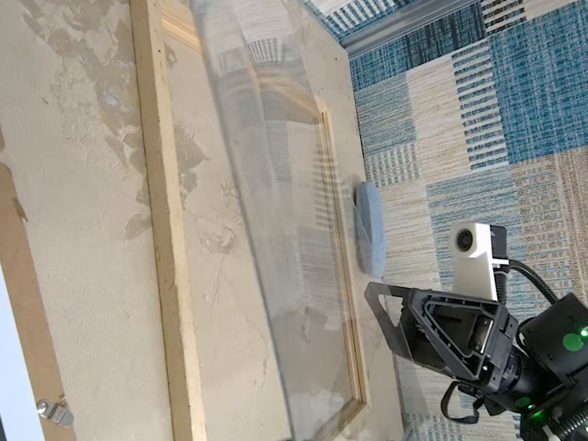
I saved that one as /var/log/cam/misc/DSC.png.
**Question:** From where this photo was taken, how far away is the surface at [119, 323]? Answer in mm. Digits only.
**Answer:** 261

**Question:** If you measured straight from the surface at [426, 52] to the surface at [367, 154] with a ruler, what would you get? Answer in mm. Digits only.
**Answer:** 206

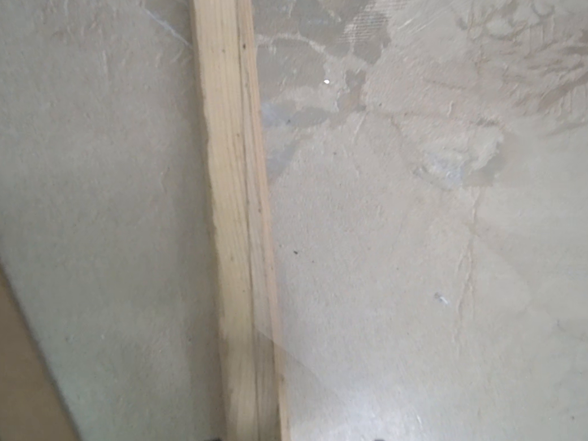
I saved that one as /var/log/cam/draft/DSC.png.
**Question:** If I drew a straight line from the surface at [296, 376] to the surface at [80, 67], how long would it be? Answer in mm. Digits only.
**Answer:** 115

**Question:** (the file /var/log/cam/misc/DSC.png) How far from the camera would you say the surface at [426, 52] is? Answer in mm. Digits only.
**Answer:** 744

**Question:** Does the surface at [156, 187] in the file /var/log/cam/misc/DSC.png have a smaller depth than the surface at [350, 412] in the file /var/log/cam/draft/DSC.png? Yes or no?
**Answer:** No.

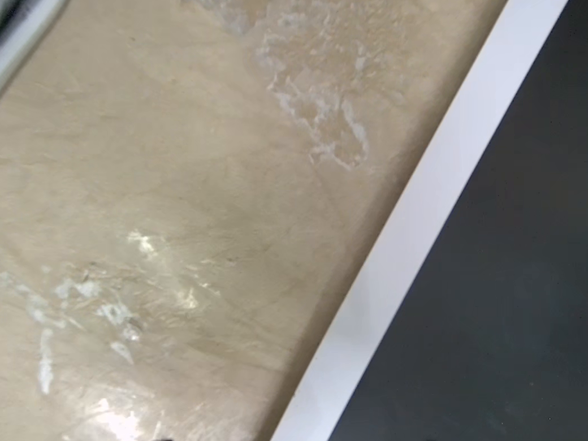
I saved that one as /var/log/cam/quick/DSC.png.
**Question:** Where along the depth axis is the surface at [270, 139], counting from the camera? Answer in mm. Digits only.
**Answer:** 120

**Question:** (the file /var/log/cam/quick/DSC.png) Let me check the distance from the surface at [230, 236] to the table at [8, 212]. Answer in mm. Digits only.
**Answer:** 64

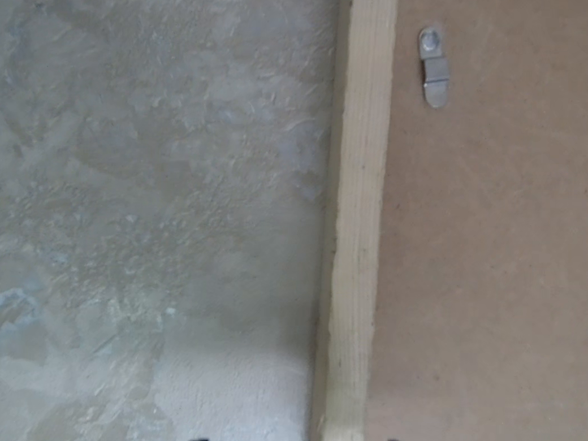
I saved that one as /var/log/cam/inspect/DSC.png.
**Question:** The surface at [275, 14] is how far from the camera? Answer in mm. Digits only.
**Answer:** 132

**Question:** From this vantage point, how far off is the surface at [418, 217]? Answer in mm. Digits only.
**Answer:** 134

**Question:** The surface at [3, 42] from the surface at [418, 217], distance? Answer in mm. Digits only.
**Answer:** 147

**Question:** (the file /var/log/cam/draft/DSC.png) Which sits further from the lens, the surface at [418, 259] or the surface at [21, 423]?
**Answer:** surface at [418, 259]

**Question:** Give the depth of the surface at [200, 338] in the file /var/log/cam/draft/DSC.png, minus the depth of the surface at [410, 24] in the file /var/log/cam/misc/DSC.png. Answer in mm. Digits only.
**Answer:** -629

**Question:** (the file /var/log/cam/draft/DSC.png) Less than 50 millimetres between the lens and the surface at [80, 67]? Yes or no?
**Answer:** No.

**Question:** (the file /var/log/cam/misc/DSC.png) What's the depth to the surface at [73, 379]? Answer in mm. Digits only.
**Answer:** 227

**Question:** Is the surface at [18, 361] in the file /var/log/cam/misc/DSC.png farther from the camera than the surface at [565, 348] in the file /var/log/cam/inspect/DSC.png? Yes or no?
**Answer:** Yes.

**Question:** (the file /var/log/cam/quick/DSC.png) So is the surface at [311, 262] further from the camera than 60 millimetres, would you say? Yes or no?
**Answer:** Yes.

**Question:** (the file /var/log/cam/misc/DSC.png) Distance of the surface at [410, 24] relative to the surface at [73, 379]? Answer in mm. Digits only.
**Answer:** 771

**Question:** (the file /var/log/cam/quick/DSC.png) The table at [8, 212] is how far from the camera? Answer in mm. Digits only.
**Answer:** 111

